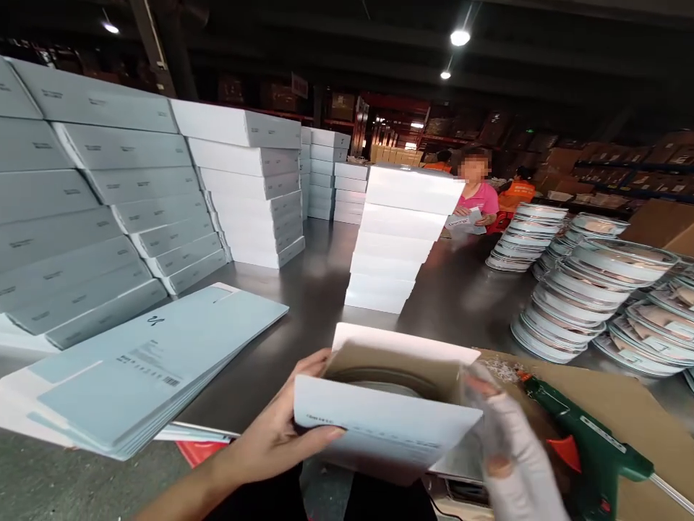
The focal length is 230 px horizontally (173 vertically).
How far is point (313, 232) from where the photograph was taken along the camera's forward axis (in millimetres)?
1207

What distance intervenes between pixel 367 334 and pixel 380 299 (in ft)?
1.00

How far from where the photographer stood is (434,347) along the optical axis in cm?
20.3

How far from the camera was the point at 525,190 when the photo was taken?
278.3 centimetres

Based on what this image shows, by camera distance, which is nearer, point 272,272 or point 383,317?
point 383,317

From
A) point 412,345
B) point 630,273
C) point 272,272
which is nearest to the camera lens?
point 412,345

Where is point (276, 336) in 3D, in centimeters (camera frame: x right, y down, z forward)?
(-23.8, 34.8, 82.6)

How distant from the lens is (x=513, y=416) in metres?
0.16

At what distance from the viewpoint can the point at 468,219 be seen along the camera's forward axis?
3.896ft

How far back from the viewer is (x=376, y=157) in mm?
3654

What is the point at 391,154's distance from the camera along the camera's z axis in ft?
11.62

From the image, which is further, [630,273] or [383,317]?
[383,317]

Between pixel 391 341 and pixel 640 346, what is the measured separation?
2.053 feet

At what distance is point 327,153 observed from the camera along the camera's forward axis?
0.94 meters

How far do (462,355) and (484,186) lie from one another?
1451mm

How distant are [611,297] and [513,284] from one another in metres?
0.59

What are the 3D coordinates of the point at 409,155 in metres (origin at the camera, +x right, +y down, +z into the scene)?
(0.986, -2.181, 3.537)

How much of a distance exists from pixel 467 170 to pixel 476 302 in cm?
93.4

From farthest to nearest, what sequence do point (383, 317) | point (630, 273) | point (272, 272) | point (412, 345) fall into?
point (272, 272), point (383, 317), point (630, 273), point (412, 345)

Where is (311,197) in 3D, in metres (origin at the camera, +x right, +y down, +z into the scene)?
(-0.156, -0.378, 1.073)

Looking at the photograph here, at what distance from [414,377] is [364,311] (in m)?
0.31

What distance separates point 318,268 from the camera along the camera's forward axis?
1.36 metres
